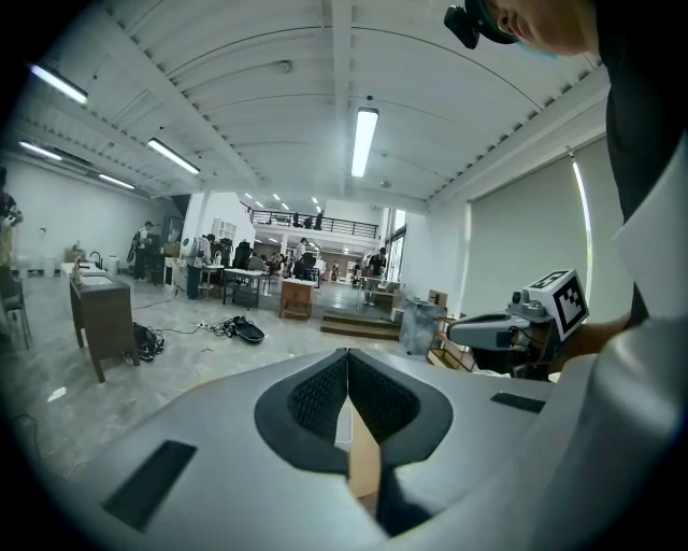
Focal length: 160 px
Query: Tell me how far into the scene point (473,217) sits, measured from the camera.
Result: 222.1 centimeters from the camera.
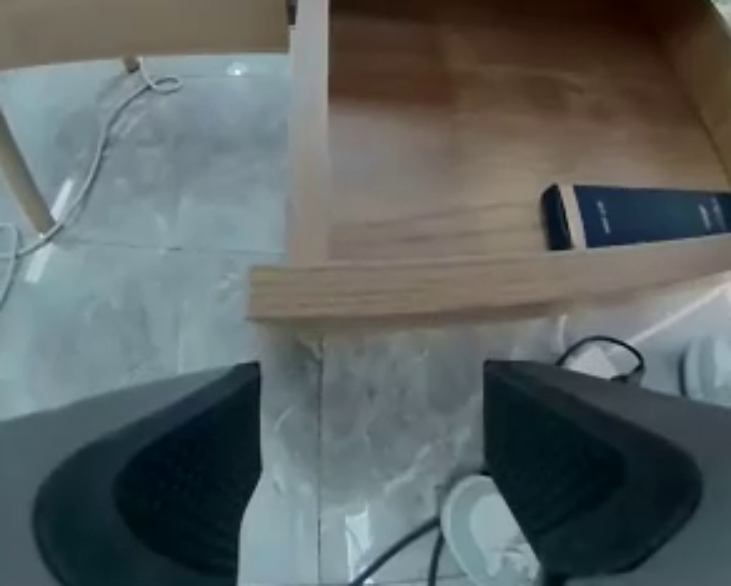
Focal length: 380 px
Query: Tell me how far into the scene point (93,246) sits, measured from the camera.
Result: 50.9 centimeters from the camera.
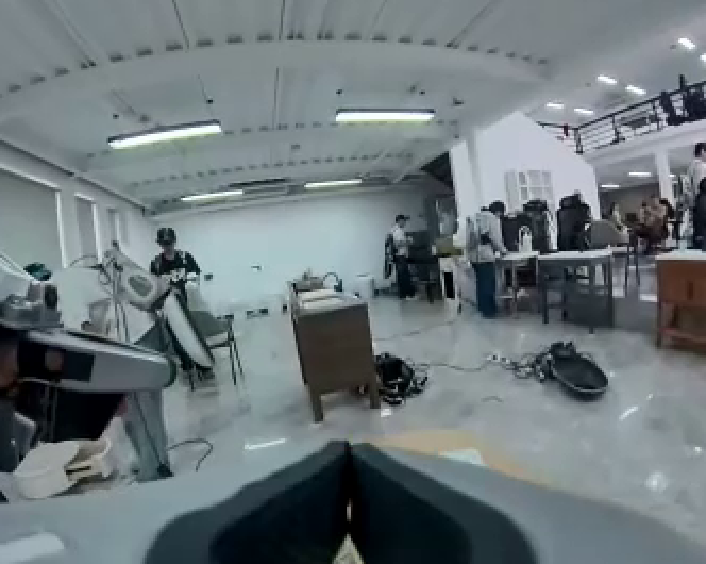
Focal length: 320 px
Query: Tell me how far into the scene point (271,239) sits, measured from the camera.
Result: 511.0 centimeters from the camera.
